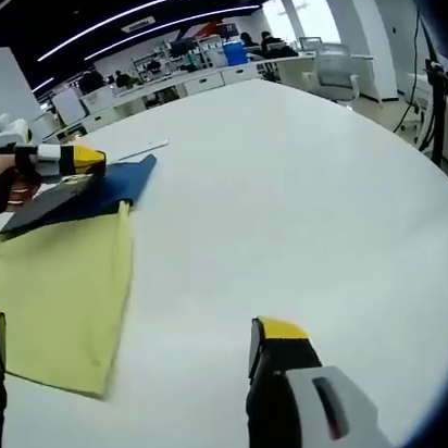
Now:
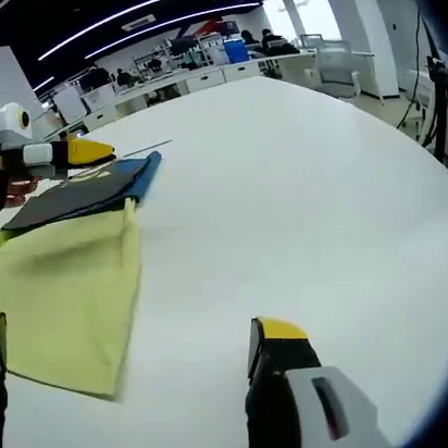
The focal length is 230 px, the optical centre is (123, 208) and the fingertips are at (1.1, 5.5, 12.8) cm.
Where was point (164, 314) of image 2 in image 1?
[154, 317]
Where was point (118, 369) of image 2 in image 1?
[108, 370]
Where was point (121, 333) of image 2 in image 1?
[112, 334]
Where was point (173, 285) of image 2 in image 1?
[164, 288]
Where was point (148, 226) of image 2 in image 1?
[142, 229]
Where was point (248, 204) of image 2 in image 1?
[240, 209]
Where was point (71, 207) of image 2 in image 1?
[67, 209]
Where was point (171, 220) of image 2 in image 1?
[163, 223]
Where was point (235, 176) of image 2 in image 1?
[228, 180]
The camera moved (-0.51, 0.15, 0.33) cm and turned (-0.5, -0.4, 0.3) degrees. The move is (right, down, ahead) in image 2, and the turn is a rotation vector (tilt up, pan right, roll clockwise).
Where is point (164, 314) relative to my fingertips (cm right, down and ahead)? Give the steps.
In image 1: (154, 317)
Lens distortion: too large to triangulate
Depth ≈ 15.3 cm
Right of the camera ≈ 3.0 cm
Down from the camera ≈ 7.7 cm
From the fingertips = (right, down, depth) - fingertips = (3.0, 7.7, 15.3) - (1.1, 5.5, 12.8) = (1.9, 2.2, 2.5) cm
Between the fingers? no
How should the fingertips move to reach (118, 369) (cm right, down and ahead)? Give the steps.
In image 1: (108, 370)
Lens distortion: too large to triangulate
Depth ≈ 13.0 cm
Right of the camera ≈ -0.3 cm
Down from the camera ≈ 11.1 cm
From the fingertips = (right, down, depth) - fingertips = (-0.3, 11.1, 13.0) - (1.1, 5.5, 12.8) = (-1.4, 5.6, 0.2) cm
Between the fingers? no
